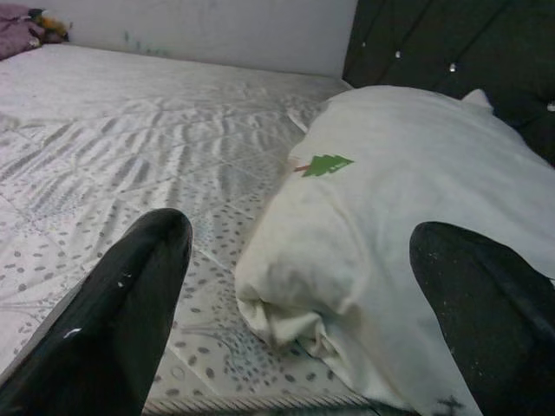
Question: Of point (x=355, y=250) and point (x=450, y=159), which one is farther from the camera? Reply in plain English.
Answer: Point (x=450, y=159) lies farther out.

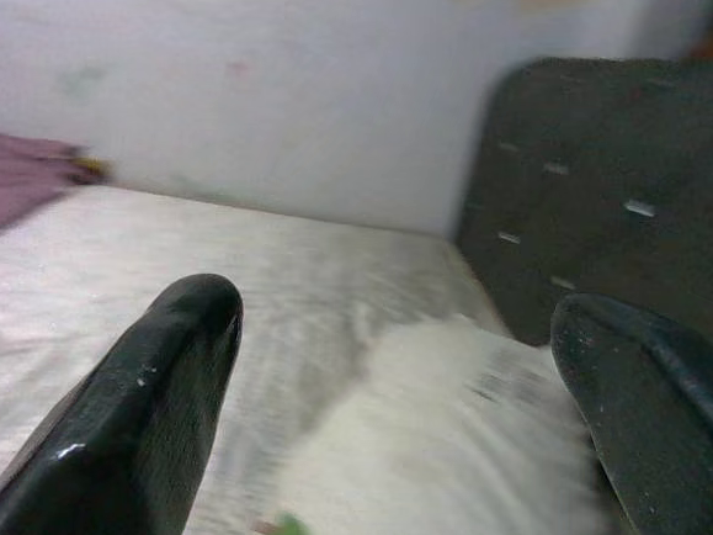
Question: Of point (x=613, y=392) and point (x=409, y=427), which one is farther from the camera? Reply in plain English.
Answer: Point (x=409, y=427) lies farther out.

